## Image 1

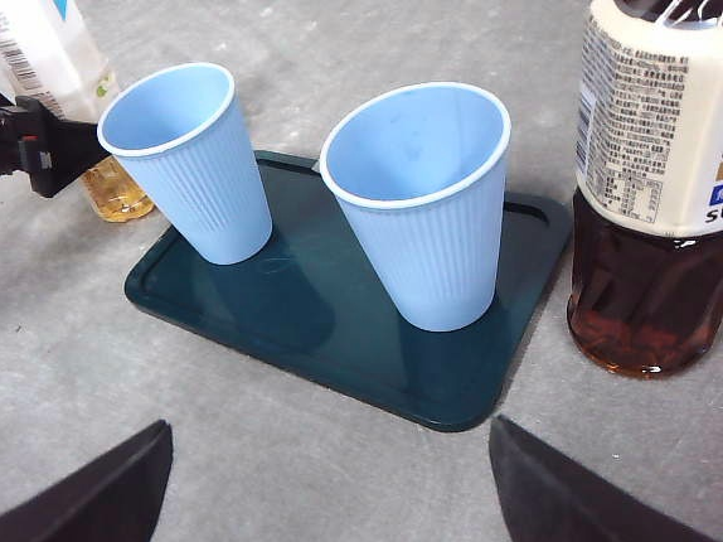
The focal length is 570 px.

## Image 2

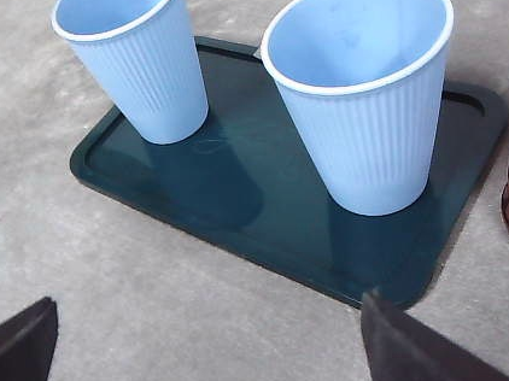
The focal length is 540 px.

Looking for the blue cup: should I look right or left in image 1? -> left
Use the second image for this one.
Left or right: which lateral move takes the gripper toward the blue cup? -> right
